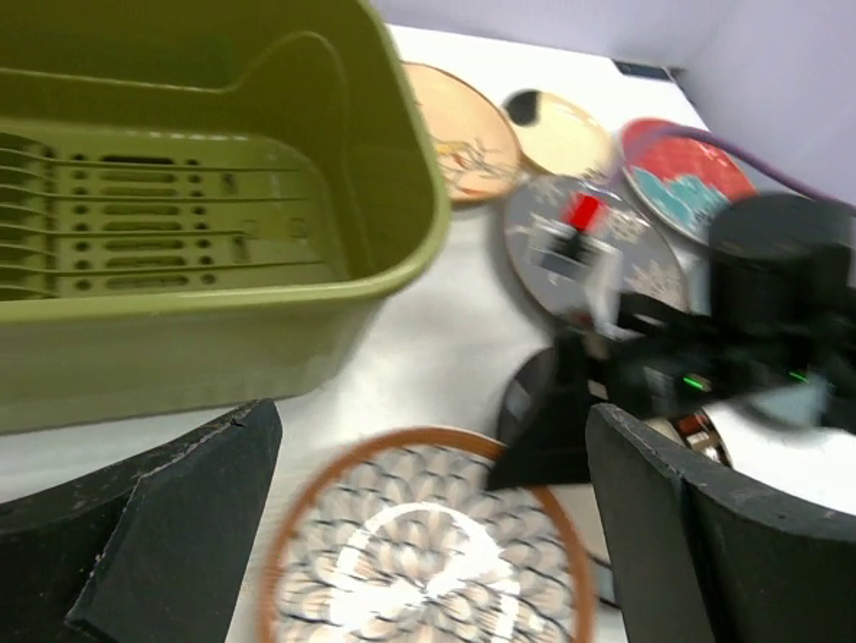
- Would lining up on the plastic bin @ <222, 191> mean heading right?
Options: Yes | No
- No
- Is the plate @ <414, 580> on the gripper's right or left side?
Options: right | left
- left
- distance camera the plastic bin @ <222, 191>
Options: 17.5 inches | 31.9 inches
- 17.5 inches
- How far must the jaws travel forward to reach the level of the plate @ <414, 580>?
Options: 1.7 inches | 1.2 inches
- 1.2 inches
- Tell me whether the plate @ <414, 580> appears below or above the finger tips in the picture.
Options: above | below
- below
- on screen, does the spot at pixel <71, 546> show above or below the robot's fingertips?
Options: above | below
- below
